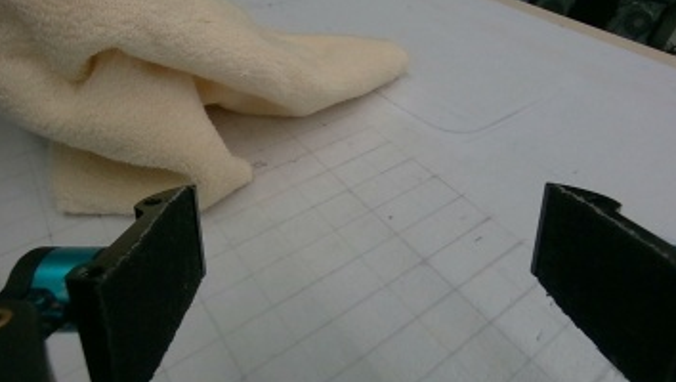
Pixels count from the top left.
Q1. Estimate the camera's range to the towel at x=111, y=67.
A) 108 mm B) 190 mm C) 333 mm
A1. B) 190 mm

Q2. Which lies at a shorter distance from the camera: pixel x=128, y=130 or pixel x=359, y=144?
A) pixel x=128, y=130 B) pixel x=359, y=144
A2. A) pixel x=128, y=130

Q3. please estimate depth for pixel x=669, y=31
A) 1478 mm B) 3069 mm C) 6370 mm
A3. A) 1478 mm

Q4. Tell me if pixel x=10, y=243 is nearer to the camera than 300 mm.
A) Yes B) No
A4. A) Yes

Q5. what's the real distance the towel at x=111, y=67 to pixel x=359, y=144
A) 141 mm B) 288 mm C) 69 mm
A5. A) 141 mm

